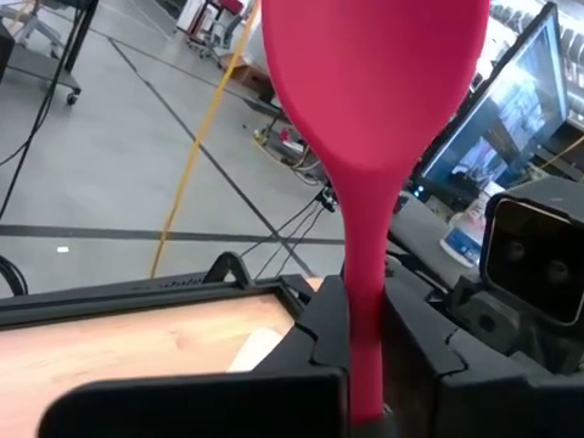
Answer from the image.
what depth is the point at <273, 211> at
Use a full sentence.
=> Along the camera's viewing axis, the point at <273, 211> is 332.9 cm out.
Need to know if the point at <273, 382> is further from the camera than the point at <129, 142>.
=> nope
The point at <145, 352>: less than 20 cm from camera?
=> nope
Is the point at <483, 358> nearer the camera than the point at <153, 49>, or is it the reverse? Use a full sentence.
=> Weighing the point at <483, 358> against the point at <153, 49> for camera distance, the nearer is the point at <483, 358>.
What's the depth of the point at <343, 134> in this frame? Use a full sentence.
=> From where the picture was taken, the point at <343, 134> is about 8.8 cm away.
